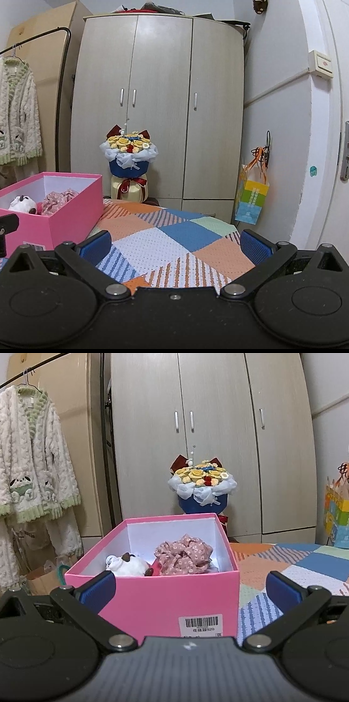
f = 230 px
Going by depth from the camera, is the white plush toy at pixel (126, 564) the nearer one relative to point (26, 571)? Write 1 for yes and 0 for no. 1
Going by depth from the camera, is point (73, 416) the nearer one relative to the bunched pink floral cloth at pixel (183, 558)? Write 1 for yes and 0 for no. 0
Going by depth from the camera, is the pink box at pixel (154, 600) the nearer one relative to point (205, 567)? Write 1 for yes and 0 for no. 1
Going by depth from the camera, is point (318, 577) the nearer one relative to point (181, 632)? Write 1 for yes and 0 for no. 0
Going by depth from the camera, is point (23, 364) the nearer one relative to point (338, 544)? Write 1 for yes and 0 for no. 0
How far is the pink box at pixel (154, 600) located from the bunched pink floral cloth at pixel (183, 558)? 5.3in
